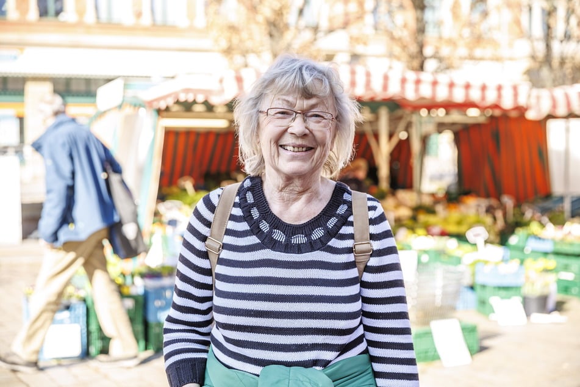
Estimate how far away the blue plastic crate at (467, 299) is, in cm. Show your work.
Opposite edges: (466, 286), (466, 310)
Real size ≈ 27.8 cm
Size in pixels = 310 − 286 = 24 px
Focal length ≈ 620 px
Distance from the camera = focal length × real size ÷ size in pixels = 620 × 27.8 ÷ 24 = 718.2 cm
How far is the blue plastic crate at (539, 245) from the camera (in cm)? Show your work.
Opposite edges: (525, 243), (554, 245)
Real size ≈ 38.5 cm
Size in pixels = √((554 − 525)² + (245 − 243)²) = 29 px
Distance from the camera = focal length × real size ÷ size in pixels = 620 × 38.5 ÷ 29 = 823.1 cm
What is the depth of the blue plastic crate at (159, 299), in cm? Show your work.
Opposite edges: (160, 277), (159, 323)
Real size ≈ 38.5 cm
Size in pixels = √((160 − 159)² + (323 − 277)²) = 46 px
Distance from the camera = focal length × real size ÷ size in pixels = 620 × 38.5 ÷ 46 = 518.9 cm
